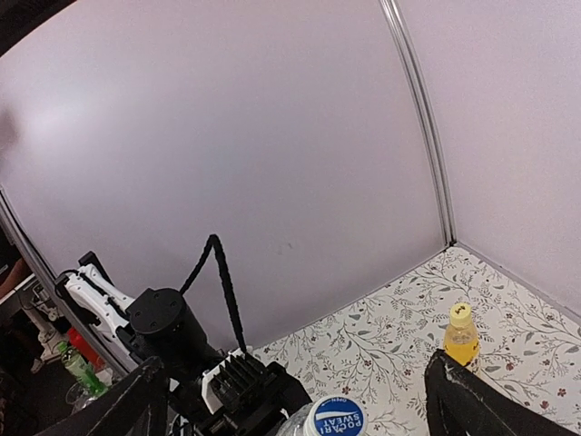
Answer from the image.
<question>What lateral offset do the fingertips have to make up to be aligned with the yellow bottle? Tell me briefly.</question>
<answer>For the yellow bottle: 23 cm to the right.</answer>
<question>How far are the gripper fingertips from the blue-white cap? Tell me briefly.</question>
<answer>6 cm, roughly.</answer>
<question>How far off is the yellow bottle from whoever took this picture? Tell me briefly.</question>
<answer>Maybe 35 cm.</answer>
